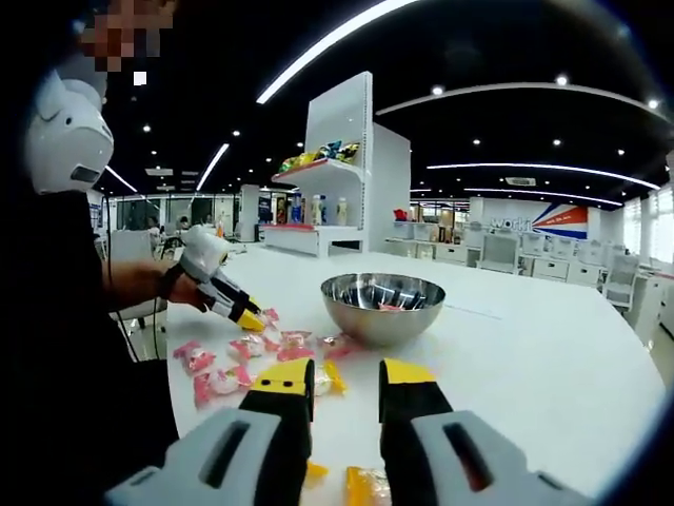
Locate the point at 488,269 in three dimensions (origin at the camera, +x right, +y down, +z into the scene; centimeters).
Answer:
(148.1, 16.0, 199.4)

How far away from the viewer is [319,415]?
182 mm

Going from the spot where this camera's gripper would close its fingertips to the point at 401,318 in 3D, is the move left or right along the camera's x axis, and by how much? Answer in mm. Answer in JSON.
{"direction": "right", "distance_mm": 56}

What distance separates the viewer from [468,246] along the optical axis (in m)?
2.184

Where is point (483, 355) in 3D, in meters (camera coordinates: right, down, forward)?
(0.216, 0.160, 0.275)

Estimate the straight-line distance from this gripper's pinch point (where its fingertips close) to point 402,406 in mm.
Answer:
62

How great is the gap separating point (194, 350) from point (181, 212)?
715.4cm

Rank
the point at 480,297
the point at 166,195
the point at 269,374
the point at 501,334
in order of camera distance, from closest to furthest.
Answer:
the point at 269,374 → the point at 501,334 → the point at 480,297 → the point at 166,195

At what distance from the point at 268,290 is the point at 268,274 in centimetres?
19.7

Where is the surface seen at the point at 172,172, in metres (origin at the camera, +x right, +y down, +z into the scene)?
(-5.298, -2.481, 4.879)

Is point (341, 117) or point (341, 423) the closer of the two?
point (341, 423)

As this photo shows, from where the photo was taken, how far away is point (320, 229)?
1140 mm

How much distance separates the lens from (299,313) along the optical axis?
0.449 m

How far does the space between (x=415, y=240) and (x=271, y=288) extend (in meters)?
2.447

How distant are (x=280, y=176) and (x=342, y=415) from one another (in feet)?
5.177

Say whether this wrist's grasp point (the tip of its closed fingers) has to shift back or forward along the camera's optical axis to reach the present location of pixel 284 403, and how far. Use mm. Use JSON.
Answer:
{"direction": "back", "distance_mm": 68}

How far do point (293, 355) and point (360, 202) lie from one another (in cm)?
117.7

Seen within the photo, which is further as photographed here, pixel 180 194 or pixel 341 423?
pixel 180 194

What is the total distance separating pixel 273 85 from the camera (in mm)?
1966

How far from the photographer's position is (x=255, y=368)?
25.1cm

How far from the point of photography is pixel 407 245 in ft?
9.682

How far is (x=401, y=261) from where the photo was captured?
1127 mm

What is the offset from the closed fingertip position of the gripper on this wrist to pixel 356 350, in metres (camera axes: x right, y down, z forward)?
(0.004, 0.092, 0.190)

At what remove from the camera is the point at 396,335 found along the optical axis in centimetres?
27.6

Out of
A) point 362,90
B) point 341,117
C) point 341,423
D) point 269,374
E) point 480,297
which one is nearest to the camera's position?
point 269,374

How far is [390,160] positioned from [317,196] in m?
2.472

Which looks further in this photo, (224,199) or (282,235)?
(224,199)
